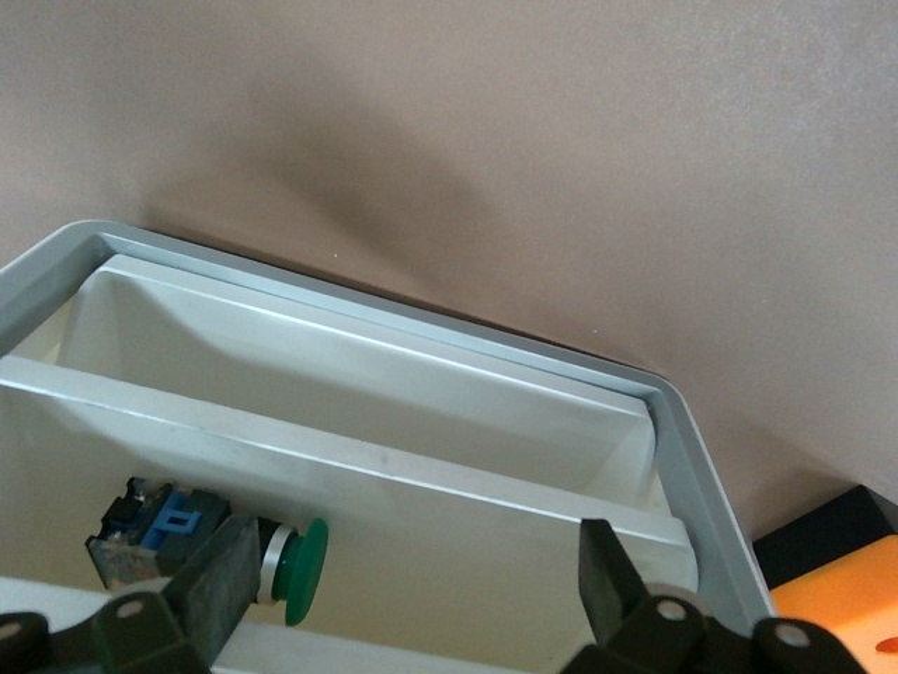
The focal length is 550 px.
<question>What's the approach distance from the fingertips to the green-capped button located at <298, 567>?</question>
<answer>2.9 cm</answer>
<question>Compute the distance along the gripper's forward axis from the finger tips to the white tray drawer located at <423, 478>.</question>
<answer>2.8 cm</answer>
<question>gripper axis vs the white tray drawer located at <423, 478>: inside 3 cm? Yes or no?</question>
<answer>Yes</answer>
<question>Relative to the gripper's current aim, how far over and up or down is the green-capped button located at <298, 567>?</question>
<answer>4.6 cm to the left; 2.2 cm down</answer>
